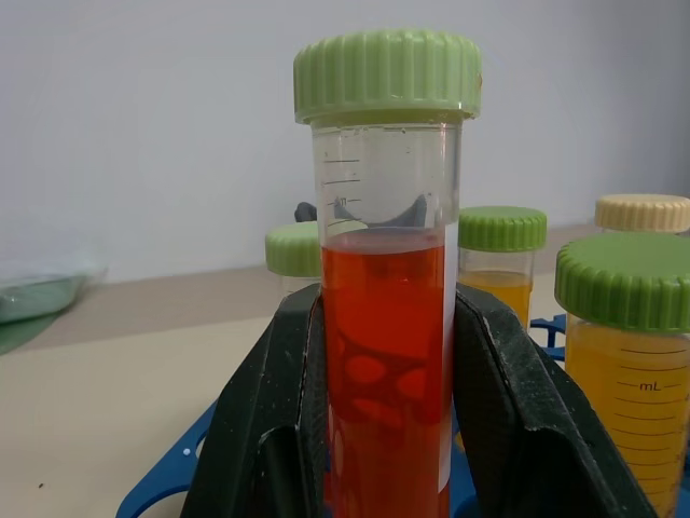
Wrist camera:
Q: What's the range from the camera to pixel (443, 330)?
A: About 83 mm.
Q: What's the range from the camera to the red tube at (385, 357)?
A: About 80 mm.
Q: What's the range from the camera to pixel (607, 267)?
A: About 93 mm.
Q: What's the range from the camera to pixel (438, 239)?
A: About 78 mm.
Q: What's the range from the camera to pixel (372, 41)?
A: About 65 mm.
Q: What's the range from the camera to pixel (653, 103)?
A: About 813 mm.
